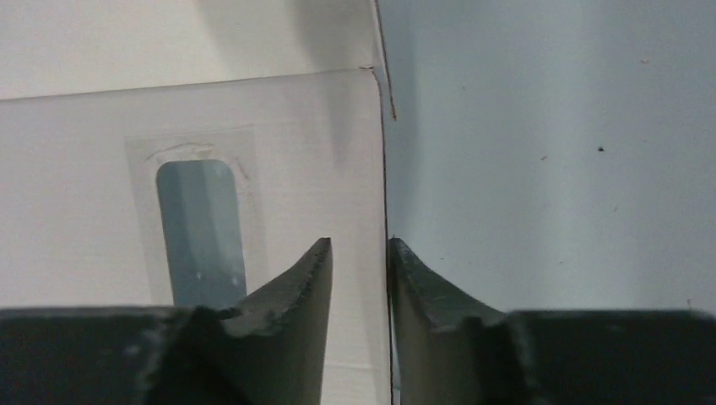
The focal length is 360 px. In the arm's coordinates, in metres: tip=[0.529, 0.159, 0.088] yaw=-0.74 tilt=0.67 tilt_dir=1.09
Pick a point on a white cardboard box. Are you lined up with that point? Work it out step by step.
White cardboard box: at (290, 126)
Going straight down, the gripper lands at: (381, 208)
Error right in the image ≈ -0.052 m
Error up in the image ≈ 0.046 m
Image right, in the arm's axes = (cos(yaw), sin(yaw)) = (cos(-0.74), sin(-0.74)) = (0.738, -0.674)
Image up, in the arm's axes = (-sin(yaw), cos(yaw)) = (0.674, 0.738)
Move = error right · image right + error up · image up = -0.052 · (0.738, -0.674) + 0.046 · (0.674, 0.738) = (-0.007, 0.069) m
Goal = tip + move = (0.529, 0.159) + (-0.007, 0.069) = (0.522, 0.228) m
Length of the move = √((-0.007)² + 0.069²) = 0.069 m
Lined up (within 0.02 m)? 0.069 ≥ 0.02, so no
